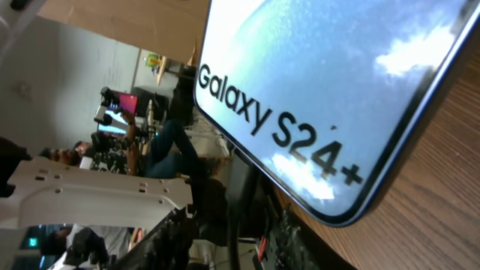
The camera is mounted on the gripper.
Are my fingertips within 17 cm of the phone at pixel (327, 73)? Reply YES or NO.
YES
